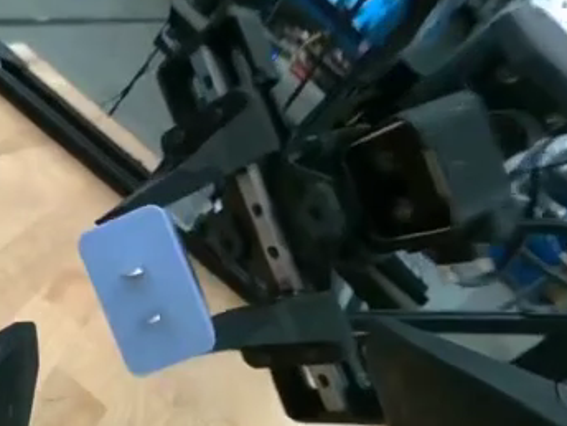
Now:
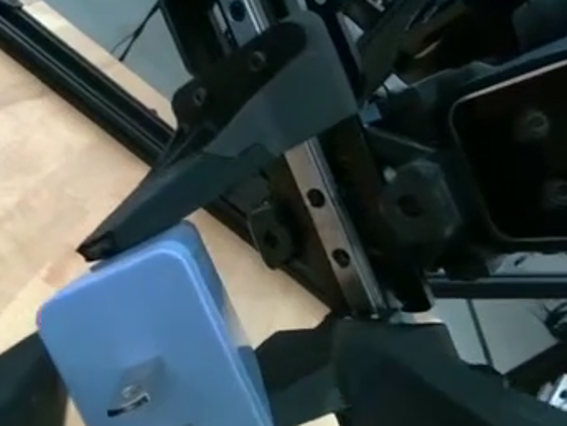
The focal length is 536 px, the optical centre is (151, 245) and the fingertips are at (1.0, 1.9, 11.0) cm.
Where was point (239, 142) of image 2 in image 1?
[202, 164]
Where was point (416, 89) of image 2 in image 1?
[321, 138]
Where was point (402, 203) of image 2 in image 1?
[311, 212]
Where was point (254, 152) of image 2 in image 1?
[212, 171]
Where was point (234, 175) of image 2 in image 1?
[199, 191]
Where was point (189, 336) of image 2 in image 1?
[162, 256]
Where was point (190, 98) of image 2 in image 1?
[173, 137]
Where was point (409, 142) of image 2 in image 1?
[316, 172]
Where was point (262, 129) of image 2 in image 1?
[218, 157]
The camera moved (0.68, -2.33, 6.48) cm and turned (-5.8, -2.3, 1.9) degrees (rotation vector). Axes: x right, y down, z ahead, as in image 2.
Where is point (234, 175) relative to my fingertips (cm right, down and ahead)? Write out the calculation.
In image 1: (199, 191)
Lens distortion: small
With the camera's turn undone = (199, 191) rotated by (5.8, 2.3, -1.9) degrees = (219, 133)
Shift in y = 133 - 175 = -42 px
Pixels from centre = 133 - 245 = -112 px
Depth = (focal length * move down - pixels from centre * move ahead) / shift = (536 * (-2.33) - (-112) * 6.48) / (-42) = (-1248.88 - (-725.76)) / (-42) = -523.12 / (-42) = 12.5 cm
Right of the camera = (x - centre x) * depth / focal length = (234 - 151) * 12.5 / 536 = 1.9 cm
Down from the camera = (y - centre y) * depth / focal length = (175 - 245) * 12.5 / 536 = -1.6 cm
From the fingertips = (right, down, depth) - fingertips = (1.9, -1.6, 12.5) - (1.0, 1.9, 11.0) = (0.9, -3.5, 1.5) cm
Between the fingers? no
